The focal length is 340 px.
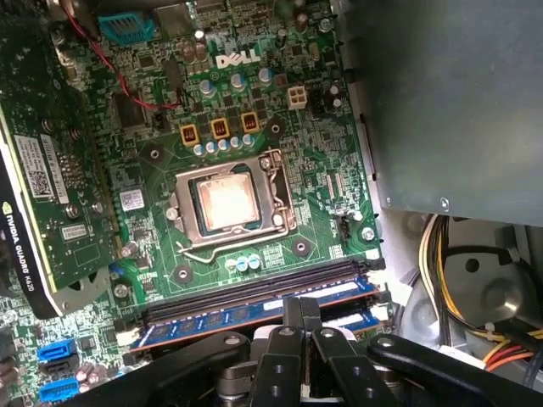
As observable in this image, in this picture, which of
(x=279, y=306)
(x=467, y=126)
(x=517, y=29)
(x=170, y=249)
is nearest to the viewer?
(x=517, y=29)

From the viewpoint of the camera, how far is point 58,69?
0.579 ft

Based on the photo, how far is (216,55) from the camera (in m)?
0.20

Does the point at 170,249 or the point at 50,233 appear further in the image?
the point at 170,249

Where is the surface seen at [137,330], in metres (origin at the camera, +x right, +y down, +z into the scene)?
(-0.078, 0.071, 0.192)

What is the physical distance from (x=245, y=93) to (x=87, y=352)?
18.6 cm

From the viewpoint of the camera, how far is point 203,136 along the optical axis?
204mm

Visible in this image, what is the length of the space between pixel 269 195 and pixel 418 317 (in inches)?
5.30

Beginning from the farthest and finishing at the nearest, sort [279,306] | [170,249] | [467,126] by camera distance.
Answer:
[170,249], [279,306], [467,126]

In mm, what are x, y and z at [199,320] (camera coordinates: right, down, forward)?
(-41, 65, 191)

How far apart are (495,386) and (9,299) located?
0.803ft

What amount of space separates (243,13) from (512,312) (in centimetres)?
27.1

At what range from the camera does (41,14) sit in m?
0.17

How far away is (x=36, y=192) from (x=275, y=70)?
0.14 meters

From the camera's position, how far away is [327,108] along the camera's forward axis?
0.681ft

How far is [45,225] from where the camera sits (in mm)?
136

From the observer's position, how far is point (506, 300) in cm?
23.4

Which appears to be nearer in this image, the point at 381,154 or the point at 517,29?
the point at 517,29

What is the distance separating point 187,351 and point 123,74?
17.0 centimetres

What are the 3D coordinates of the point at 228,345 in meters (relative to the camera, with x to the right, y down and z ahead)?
(-0.014, 0.044, 0.107)

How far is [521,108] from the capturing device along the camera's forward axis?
97 mm

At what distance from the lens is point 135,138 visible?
201 millimetres

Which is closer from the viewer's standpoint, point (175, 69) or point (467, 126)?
point (467, 126)
